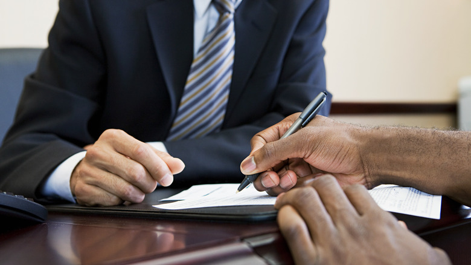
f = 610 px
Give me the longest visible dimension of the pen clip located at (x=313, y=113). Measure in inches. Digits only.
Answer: 1.5
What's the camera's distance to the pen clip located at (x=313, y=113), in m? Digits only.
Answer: 0.609
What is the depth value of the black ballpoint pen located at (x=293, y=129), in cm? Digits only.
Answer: 60.0
